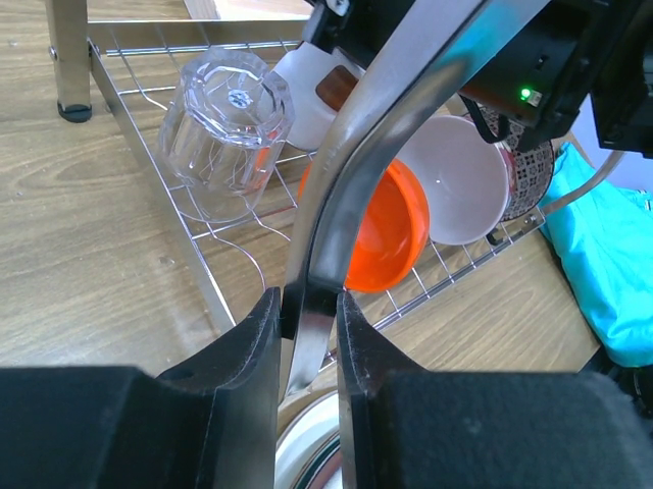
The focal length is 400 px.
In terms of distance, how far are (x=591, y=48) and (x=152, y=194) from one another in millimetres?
302

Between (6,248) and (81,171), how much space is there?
0.248 feet

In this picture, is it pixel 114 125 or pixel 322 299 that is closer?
pixel 322 299

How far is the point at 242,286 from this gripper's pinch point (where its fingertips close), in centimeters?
19.4

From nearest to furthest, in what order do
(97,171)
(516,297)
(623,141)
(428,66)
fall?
(428,66)
(623,141)
(97,171)
(516,297)

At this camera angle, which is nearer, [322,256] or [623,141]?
[322,256]

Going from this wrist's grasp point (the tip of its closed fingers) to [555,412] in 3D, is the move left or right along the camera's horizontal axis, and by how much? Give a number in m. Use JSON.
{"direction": "right", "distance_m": 0.024}

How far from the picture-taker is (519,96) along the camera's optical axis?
0.598 ft

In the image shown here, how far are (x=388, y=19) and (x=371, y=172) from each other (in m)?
0.14

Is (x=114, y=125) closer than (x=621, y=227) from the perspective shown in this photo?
Yes

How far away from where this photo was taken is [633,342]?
522 millimetres

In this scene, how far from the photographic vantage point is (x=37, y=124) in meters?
0.30

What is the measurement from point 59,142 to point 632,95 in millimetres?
363

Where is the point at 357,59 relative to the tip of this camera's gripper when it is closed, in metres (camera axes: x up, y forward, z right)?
(0.125, 0.073, 0.022)

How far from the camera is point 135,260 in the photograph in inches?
11.82

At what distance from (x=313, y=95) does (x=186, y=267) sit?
0.551ft

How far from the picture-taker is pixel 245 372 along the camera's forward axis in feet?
0.25

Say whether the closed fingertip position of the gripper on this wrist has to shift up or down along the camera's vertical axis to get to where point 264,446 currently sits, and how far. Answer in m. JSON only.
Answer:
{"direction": "down", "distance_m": 0.020}

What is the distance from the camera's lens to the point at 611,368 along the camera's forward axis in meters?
0.53

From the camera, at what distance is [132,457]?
0.03 metres

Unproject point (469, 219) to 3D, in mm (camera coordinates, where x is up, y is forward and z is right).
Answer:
(26, 346, 122)

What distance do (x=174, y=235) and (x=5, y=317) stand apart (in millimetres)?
120

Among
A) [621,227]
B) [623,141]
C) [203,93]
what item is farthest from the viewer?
[621,227]

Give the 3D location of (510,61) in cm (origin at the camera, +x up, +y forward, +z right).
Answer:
(8.3, 17.5, 8.0)

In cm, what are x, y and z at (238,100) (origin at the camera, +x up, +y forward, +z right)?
(8.8, 23.6, -5.4)

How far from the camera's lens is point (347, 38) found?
0.684ft

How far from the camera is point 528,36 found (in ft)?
0.56
